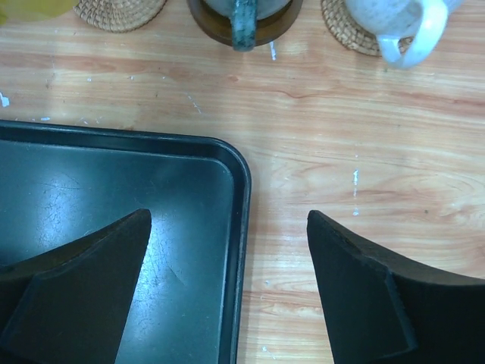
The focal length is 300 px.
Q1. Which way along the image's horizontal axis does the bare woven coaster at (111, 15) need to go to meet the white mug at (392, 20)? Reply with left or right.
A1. right

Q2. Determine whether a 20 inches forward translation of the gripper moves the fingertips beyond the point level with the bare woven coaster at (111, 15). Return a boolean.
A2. true

